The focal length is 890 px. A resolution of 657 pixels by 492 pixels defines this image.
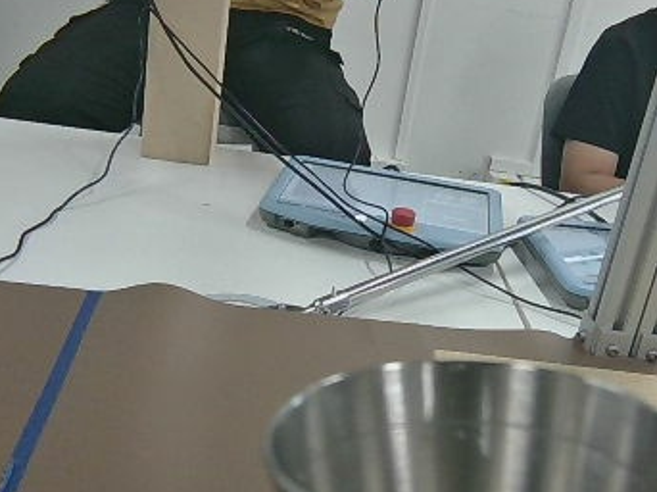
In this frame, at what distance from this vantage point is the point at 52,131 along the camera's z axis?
1.293m

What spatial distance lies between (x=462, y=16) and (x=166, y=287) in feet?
6.591

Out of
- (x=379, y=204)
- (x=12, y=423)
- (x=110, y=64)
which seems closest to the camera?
(x=12, y=423)

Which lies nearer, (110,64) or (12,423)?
(12,423)

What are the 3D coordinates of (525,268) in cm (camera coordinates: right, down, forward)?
(24.2, 2.7, 108.4)

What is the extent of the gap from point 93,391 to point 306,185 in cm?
63.5

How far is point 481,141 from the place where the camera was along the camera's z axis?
8.666 feet

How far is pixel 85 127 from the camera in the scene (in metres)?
1.386

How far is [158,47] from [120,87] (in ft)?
0.877

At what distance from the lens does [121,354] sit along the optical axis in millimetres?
582

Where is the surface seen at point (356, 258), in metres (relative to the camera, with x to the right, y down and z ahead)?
(0.032, 0.014, 1.031)

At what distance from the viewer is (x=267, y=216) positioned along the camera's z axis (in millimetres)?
1079

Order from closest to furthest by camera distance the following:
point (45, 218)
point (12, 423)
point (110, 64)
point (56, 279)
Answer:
1. point (12, 423)
2. point (56, 279)
3. point (45, 218)
4. point (110, 64)

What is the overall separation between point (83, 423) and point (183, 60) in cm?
75.2

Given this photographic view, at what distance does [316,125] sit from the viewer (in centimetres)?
143.2

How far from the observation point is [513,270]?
1073mm

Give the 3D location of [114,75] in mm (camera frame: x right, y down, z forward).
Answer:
(-337, -269, 1431)

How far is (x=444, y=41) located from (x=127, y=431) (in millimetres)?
2159

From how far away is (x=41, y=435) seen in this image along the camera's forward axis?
0.499m

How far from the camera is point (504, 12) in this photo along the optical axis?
248.9cm

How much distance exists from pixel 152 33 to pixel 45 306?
2.100ft

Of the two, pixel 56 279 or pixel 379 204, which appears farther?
pixel 379 204

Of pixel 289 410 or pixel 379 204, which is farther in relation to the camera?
pixel 379 204
